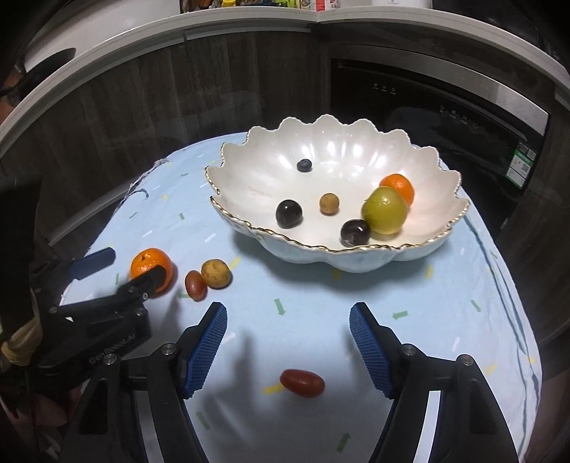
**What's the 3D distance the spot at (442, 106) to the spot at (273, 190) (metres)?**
Around 0.410 metres

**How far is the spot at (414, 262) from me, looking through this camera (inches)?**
Around 7.7 inches

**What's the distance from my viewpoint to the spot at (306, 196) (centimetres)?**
Around 26.7 centimetres

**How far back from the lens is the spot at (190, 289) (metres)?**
Around 0.177 metres

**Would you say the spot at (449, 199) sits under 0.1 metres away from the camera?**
No

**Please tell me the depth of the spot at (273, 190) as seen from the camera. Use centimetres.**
Around 27.6 centimetres

